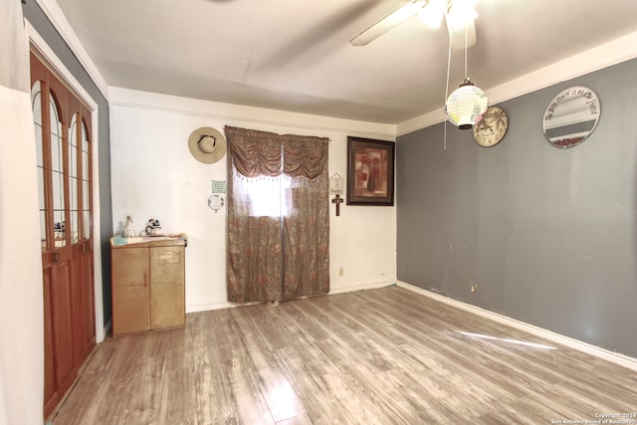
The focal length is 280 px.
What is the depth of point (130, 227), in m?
2.88
